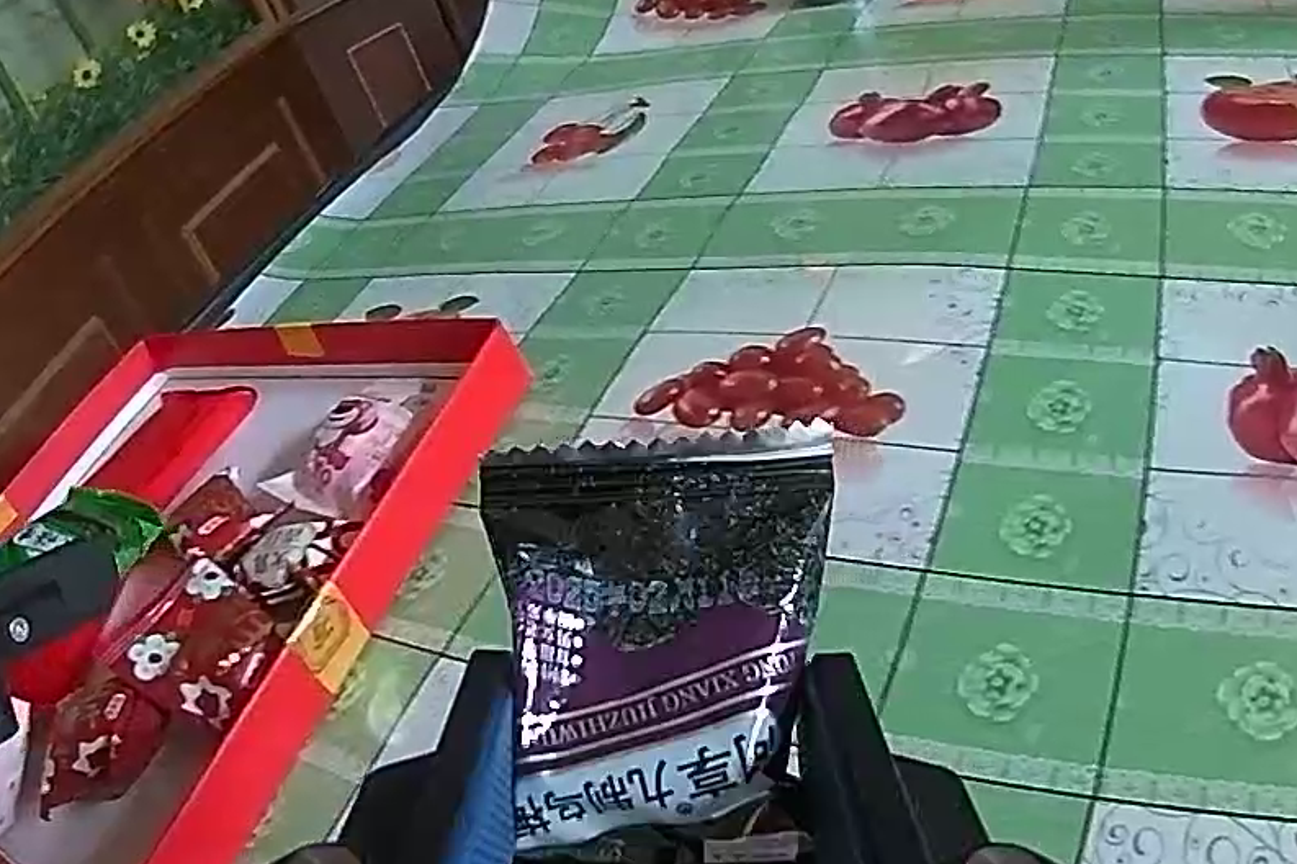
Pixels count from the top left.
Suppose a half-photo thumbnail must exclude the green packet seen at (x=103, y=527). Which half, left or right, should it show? Right
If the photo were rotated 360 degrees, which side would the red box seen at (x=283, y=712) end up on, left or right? Left
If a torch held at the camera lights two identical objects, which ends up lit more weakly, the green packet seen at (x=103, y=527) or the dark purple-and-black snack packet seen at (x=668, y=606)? The green packet
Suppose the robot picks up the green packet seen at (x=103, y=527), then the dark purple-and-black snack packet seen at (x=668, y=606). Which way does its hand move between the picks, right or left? Right
